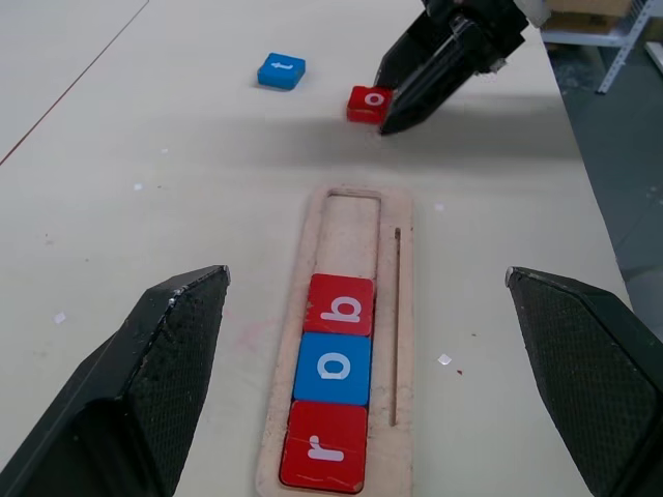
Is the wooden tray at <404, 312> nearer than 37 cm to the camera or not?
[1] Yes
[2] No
1
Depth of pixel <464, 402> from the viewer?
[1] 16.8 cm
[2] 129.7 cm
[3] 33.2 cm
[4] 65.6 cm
1
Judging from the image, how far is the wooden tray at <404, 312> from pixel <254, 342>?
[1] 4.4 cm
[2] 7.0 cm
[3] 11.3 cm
2
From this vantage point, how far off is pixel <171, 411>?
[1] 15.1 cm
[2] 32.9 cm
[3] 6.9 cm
3
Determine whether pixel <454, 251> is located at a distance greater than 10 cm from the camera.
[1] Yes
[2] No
1
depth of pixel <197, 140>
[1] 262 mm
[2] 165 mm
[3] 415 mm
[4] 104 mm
1
